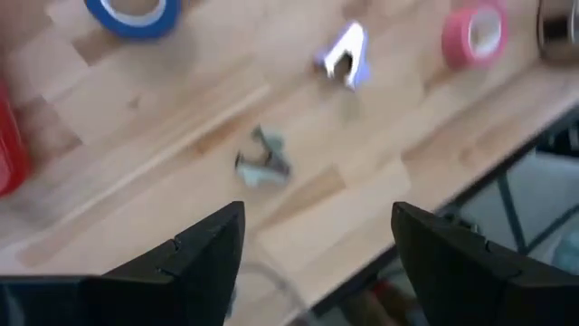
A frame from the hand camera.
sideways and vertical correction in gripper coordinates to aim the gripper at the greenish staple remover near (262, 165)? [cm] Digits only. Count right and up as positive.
[-3.7, -3.6]
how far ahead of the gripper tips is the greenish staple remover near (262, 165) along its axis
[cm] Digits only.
15.4
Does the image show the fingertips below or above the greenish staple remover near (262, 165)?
below
